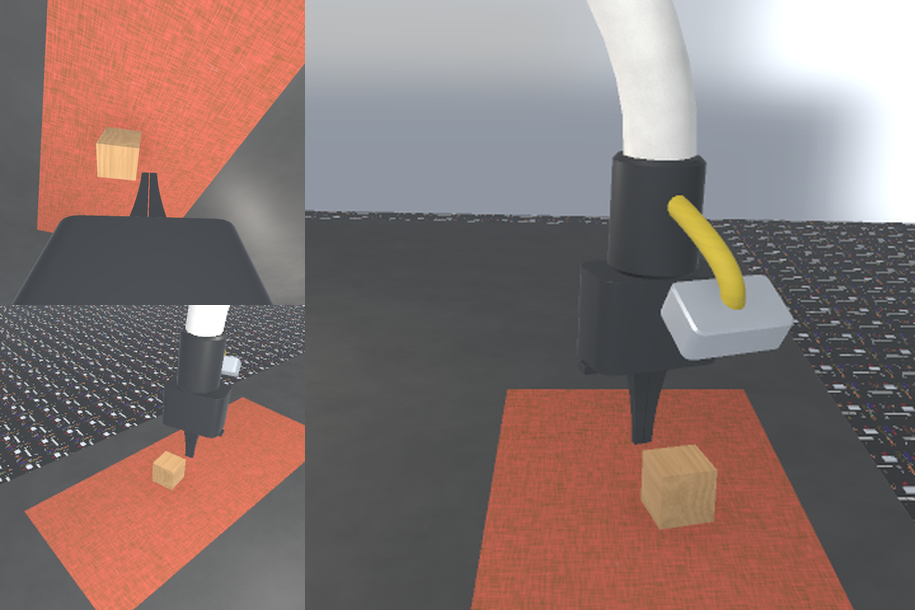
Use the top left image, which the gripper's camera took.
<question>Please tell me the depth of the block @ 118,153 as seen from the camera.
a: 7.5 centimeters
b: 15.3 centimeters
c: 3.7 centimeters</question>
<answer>b</answer>
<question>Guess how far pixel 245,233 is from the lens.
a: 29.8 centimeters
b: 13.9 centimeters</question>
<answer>a</answer>
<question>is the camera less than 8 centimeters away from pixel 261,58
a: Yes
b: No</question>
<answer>b</answer>
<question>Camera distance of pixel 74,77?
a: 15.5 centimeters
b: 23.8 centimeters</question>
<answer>a</answer>
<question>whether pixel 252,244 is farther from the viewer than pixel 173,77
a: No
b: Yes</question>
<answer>b</answer>
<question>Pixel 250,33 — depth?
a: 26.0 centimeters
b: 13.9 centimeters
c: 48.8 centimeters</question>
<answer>b</answer>
